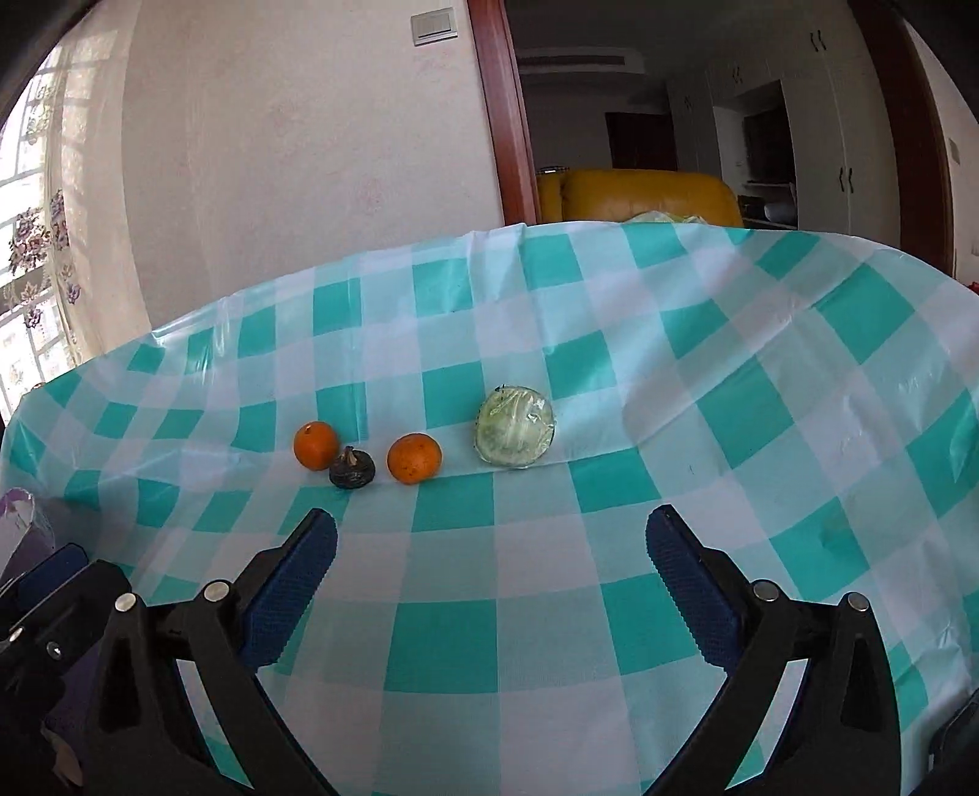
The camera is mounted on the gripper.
| the plastic-wrapped green fruit located at (514, 424) range from camera (mm) | 276 |
| the plastic-wrapped green fruit located at (514, 424) - width (mm) | 59 |
| the small dark fruit located at (352, 471) / the plastic-wrapped green fruit located at (514, 424) distance (mm) | 133 |
